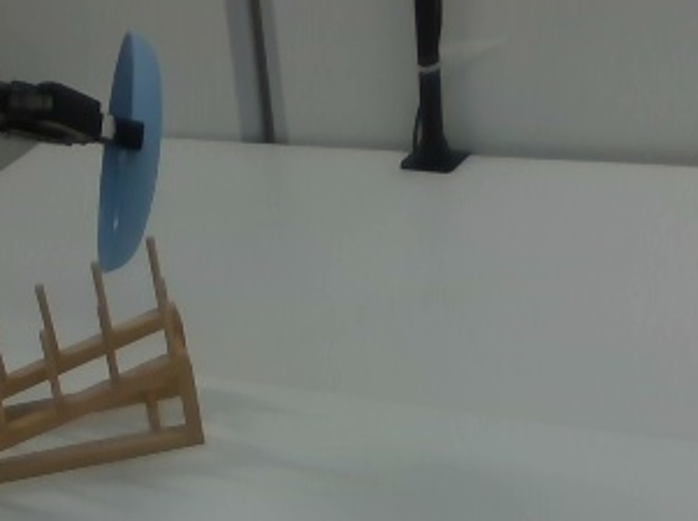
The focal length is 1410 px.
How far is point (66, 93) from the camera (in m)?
1.00
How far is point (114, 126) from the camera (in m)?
1.05
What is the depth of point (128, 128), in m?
1.06
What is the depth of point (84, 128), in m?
1.02
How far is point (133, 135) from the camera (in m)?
1.06
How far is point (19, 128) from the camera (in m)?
1.02
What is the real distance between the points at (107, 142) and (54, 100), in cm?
8.3
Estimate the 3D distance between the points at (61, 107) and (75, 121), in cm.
1.9
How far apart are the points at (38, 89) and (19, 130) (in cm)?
3.4
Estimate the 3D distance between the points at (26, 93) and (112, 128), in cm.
8.0
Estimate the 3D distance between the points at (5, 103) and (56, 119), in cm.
4.0
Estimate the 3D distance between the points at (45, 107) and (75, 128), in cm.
3.2
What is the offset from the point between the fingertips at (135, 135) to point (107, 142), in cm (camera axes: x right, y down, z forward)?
-2.0, 0.9, -1.6
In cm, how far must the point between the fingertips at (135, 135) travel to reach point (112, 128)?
3.0
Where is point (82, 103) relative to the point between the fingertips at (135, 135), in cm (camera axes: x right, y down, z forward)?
-3.4, -0.9, -6.6
